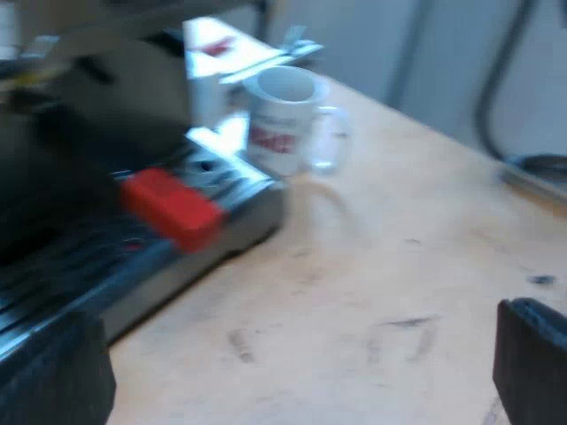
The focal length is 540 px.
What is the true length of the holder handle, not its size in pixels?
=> About 5.1 centimeters
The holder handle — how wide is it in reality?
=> About 2.7 centimeters
